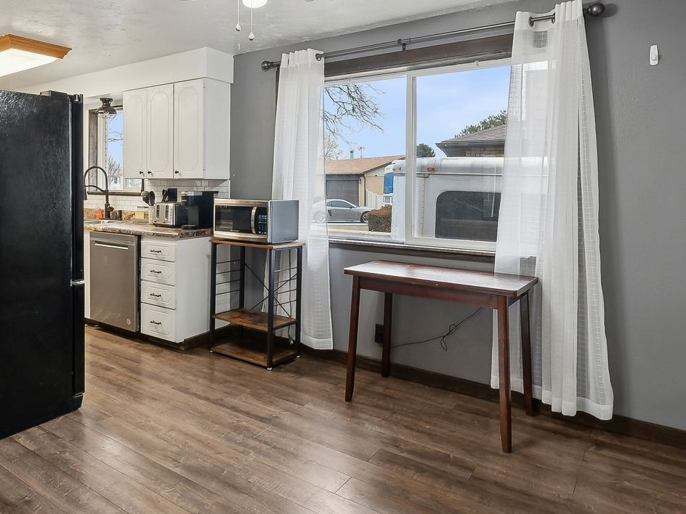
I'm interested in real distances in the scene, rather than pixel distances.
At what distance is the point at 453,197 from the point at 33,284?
8.75 feet

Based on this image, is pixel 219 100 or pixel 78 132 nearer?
pixel 78 132

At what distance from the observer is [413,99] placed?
404cm

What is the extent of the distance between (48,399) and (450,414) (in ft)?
7.34

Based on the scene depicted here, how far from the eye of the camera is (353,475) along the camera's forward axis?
9.07ft

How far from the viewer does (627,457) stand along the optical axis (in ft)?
10.7

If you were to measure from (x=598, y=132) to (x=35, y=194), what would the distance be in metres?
3.04

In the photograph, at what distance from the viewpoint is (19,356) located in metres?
2.69

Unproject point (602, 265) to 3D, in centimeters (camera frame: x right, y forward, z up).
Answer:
(133, 352, -1)

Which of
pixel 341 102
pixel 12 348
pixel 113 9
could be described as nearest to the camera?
pixel 12 348

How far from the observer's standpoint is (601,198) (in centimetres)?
349

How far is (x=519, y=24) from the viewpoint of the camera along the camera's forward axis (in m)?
3.45

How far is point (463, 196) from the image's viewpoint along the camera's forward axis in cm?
398

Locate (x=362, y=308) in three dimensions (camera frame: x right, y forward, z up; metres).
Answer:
(0.08, 4.23, -0.34)

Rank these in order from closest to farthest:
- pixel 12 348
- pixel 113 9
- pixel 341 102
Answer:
pixel 12 348 < pixel 113 9 < pixel 341 102

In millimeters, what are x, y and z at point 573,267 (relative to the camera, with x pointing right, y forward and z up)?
(1169, 3446, -26)

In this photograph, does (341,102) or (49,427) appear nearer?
(49,427)

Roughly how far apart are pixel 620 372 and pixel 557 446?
22.9 inches

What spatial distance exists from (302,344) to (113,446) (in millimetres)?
1915

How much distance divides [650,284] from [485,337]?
2.96 feet

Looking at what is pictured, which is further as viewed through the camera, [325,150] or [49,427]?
[325,150]

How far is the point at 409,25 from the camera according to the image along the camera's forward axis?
3.89 m

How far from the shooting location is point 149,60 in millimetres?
4661
